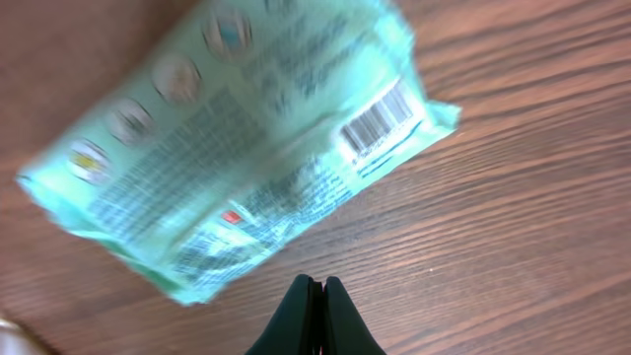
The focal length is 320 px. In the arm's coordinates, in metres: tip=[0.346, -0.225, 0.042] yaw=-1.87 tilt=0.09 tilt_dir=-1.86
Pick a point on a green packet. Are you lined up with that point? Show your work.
Green packet: at (272, 111)
Going straight down, the gripper lands at: (304, 207)
Gap right in the picture ≈ -0.011 m
Gap up in the picture ≈ 0.046 m
Picture right, in the arm's axes = (cos(yaw), sin(yaw)) = (cos(-1.87), sin(-1.87)) = (-0.295, -0.956)
Picture up, in the arm's axes = (-sin(yaw), cos(yaw)) = (0.956, -0.295)
Move = gap right · picture right + gap up · picture up = -0.011 · (-0.295, -0.956) + 0.046 · (0.956, -0.295) = (0.047, -0.003) m
Target = tip + move = (0.346, -0.225) + (0.047, -0.003) = (0.393, -0.228) m
Length of the move = √(0.047² + (-0.003)²) = 0.047 m
Lined up (within 0.02 m)? 0.047 ≥ 0.02, so no
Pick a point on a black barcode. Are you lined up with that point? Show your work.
Black barcode: at (388, 112)
Going straight down, the gripper lands at: (304, 207)
Gap right in the picture ≈ 0.026 m
Gap up in the picture ≈ 0.047 m
Picture right, in the arm's axes = (cos(yaw), sin(yaw)) = (cos(-1.87), sin(-1.87)) = (-0.295, -0.956)
Picture up, in the arm's axes = (-sin(yaw), cos(yaw)) = (0.956, -0.295)
Move = gap right · picture right + gap up · picture up = 0.026 · (-0.295, -0.956) + 0.047 · (0.956, -0.295) = (0.037, -0.039) m
Target = tip + move = (0.346, -0.225) + (0.037, -0.039) = (0.383, -0.264) m
Length of the move = √(0.037² + (-0.039)²) = 0.054 m
Lined up (within 0.02 m)? 0.054 ≥ 0.02, so no
